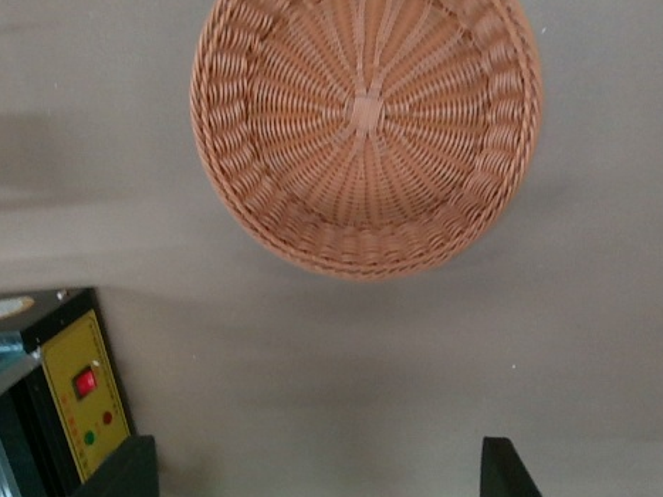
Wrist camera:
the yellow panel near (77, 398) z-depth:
56.1 cm
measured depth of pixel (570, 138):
49.2 cm
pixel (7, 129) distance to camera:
57.5 cm
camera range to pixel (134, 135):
55.6 cm
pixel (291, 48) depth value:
49.9 cm
